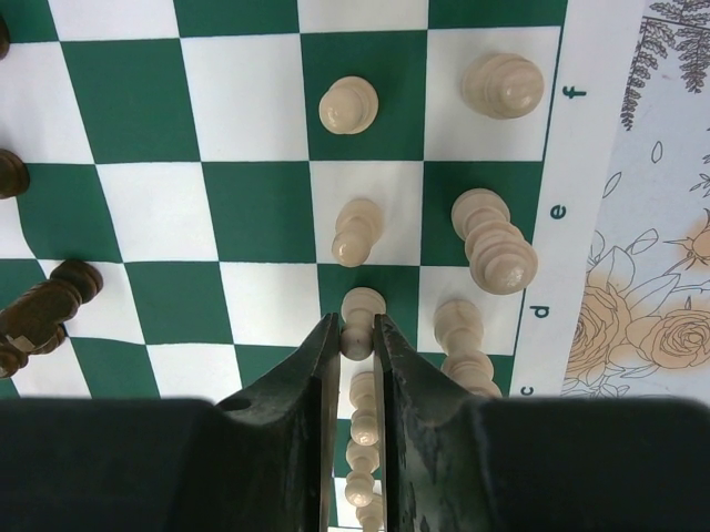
Q1. Is the camera more than 70 millimeters away from pixel 355,469? Answer in JSON.
A1. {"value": true}

Q2. Is the camera more than 61 millimeters away from pixel 468,190? Answer in JSON.
A2. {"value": true}

Q3. Is the camera more than 60 millimeters away from pixel 54,51? Answer in JSON.
A3. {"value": true}

